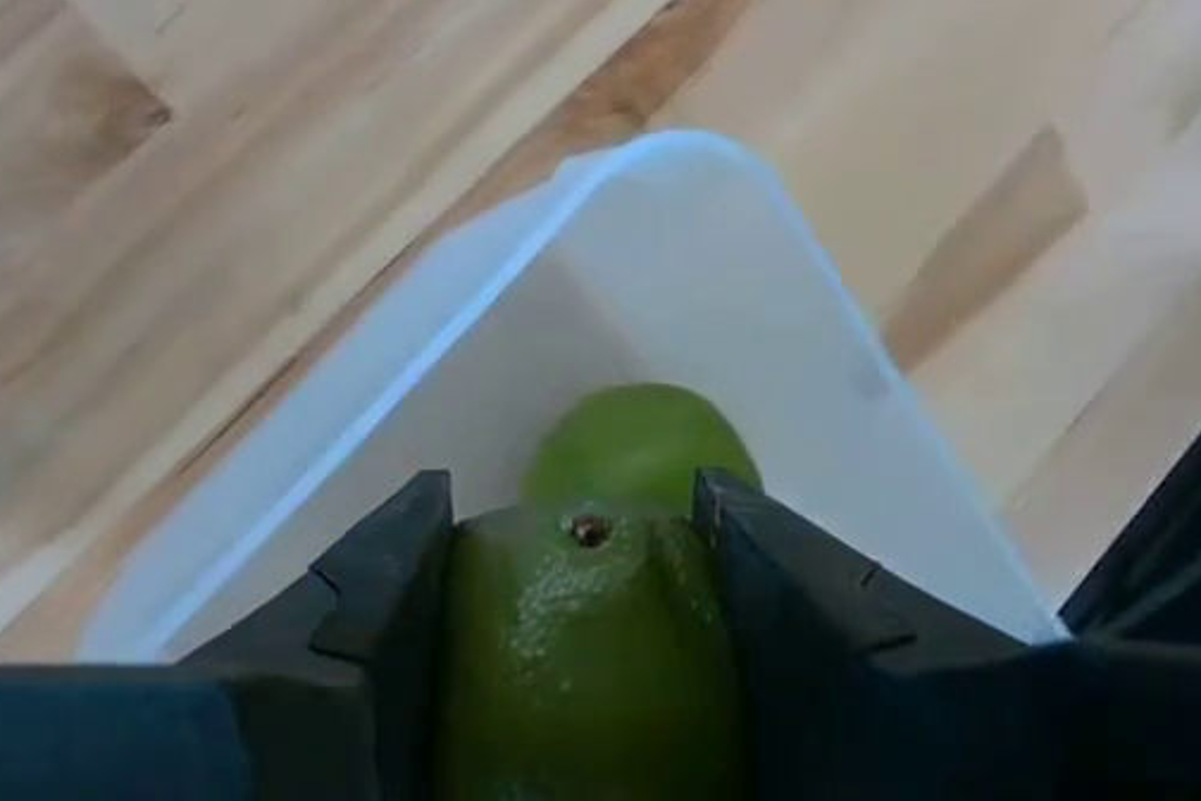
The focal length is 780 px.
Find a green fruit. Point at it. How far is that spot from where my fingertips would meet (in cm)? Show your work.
Where the fingertips would meet: at (574, 513), depth ≈ 11.0 cm
Green fruit: at (589, 697), depth ≈ 7.8 cm
Forward = object depth - fingertip depth = 7.8 - 11.0 = -3.2 cm
Right of the fingertips ≈ -0.1 cm
Down from the fingertips ≈ 1.3 cm
Straight-line distance = √(forward² + right² + down²) = √((-3.2)² + (-0.1)² + 1.3²) = 3.5 cm
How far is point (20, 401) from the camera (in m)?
0.133
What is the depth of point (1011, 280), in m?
0.220
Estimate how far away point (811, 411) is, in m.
0.199
